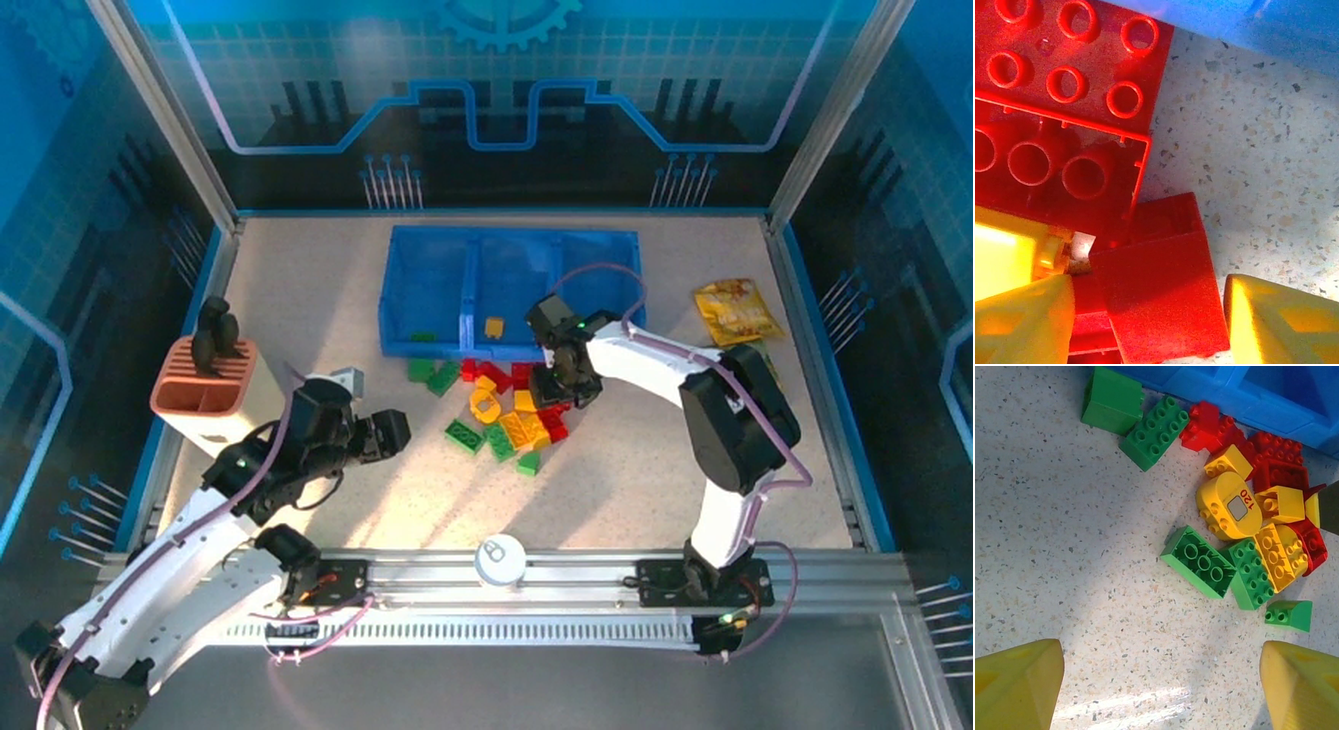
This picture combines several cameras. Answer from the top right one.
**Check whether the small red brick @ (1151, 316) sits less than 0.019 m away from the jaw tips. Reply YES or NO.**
YES

